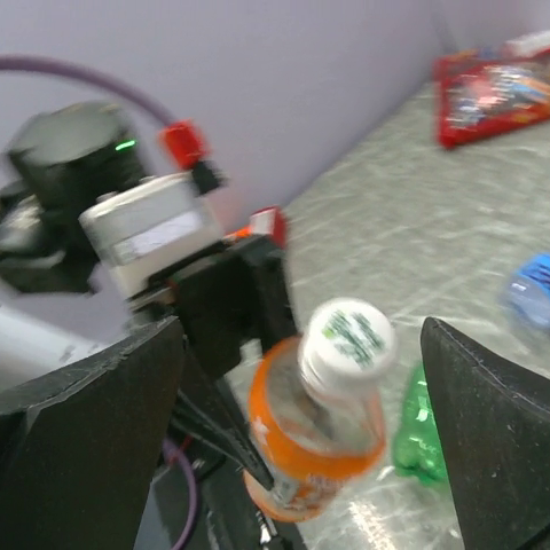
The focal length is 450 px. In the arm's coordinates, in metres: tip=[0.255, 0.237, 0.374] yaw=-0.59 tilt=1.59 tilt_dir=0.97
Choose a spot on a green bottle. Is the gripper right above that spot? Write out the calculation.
Green bottle: pixel (416, 444)
Spot straight below the gripper: (305, 333)
Error right in the picture ≈ -0.060 m, after correcting for the viewing angle (in raw pixels, the point is right of the landing spot)
Error up in the picture ≈ 0.072 m, after correcting for the viewing angle (in raw pixels, the point is below the landing spot)
Picture right, in the arm's axes = (cos(yaw), sin(yaw)) = (cos(-0.59), sin(-0.59)) = (0.831, -0.556)
Picture up, in the arm's axes = (-sin(yaw), cos(yaw)) = (0.556, 0.831)
Move = error right × picture right + error up × picture up = -0.060 × (0.831, -0.556) + 0.072 × (0.556, 0.831) = (-0.010, 0.093) m
Goal = tip + move = (0.255, 0.237) + (-0.010, 0.093) = (0.245, 0.330) m
Distance to move = √((-0.010)² + 0.093²) = 0.094 m
Lined up (within 0.02 m)? 0.094 ≥ 0.02, so no
